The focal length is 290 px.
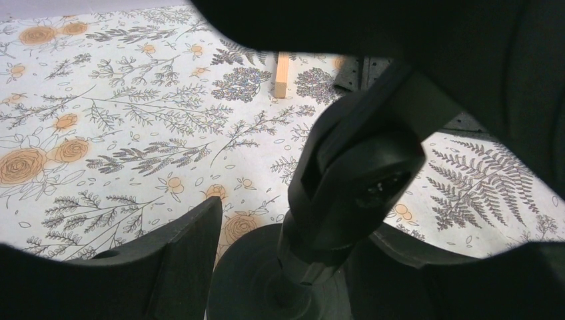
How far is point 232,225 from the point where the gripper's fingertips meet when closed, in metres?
0.099

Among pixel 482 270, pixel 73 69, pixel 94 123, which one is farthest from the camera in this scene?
pixel 73 69

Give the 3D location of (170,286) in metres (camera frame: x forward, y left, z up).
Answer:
(0.080, 0.032, -0.035)

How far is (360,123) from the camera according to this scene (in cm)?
4.6

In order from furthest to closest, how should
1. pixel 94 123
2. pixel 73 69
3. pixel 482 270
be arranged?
pixel 73 69
pixel 94 123
pixel 482 270

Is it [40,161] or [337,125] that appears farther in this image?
[40,161]

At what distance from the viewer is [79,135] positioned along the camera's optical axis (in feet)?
0.896

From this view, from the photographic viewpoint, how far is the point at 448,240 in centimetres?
24.1

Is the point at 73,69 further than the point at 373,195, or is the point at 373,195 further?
the point at 73,69

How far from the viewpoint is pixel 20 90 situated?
11.77 inches

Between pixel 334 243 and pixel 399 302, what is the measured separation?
0.070 ft

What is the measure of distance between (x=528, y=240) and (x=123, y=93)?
419 mm

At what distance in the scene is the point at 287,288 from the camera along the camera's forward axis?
183 millimetres

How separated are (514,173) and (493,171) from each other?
0.91 inches

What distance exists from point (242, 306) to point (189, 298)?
105mm

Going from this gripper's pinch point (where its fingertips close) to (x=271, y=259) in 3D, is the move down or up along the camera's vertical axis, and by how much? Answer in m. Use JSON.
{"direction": "down", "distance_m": 0.051}

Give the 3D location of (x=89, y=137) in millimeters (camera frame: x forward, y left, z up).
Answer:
(273, 187, 25)

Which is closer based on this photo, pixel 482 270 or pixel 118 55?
pixel 482 270

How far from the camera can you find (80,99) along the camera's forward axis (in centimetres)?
29.8

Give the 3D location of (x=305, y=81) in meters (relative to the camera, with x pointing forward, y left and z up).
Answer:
(0.341, -0.026, 0.098)

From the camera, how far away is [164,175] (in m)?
0.256

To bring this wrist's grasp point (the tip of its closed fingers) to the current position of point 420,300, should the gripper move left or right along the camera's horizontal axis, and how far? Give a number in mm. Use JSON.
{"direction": "right", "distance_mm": 31}

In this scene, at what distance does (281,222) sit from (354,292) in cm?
13.3

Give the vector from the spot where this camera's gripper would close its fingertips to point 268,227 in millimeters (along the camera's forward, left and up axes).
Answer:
(73, 9, -31)

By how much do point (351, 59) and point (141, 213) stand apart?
27.7 cm

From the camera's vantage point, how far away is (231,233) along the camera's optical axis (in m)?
0.231

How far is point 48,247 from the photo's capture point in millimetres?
214
